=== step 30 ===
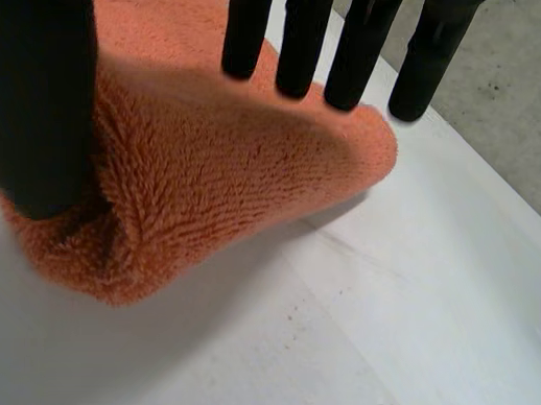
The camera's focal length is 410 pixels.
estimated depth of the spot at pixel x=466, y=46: 59.8 centimetres
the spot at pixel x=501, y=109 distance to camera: 59.7 centimetres
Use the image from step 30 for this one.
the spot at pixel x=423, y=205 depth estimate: 31.8 centimetres
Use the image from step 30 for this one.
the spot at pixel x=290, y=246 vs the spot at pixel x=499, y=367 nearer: the spot at pixel x=290, y=246
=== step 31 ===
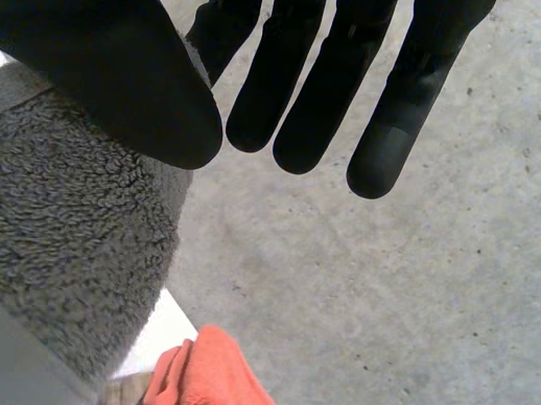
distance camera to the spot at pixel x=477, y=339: 67.6 centimetres
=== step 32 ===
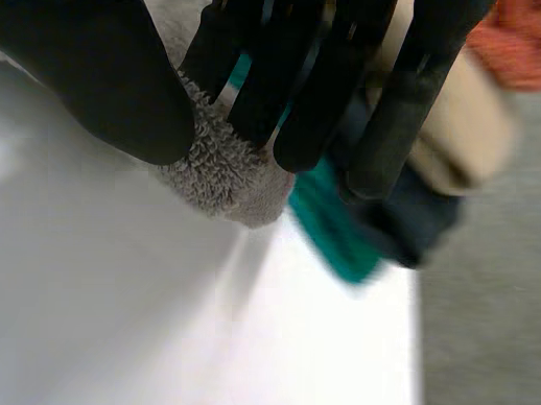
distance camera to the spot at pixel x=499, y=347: 86.2 centimetres
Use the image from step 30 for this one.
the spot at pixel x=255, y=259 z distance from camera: 17.1 centimetres
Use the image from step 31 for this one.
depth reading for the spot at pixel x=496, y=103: 63.4 centimetres
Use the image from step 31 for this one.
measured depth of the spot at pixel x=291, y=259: 70.3 centimetres
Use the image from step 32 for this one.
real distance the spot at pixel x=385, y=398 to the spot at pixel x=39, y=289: 20.2 centimetres
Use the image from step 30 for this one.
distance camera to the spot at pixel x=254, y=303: 15.8 centimetres
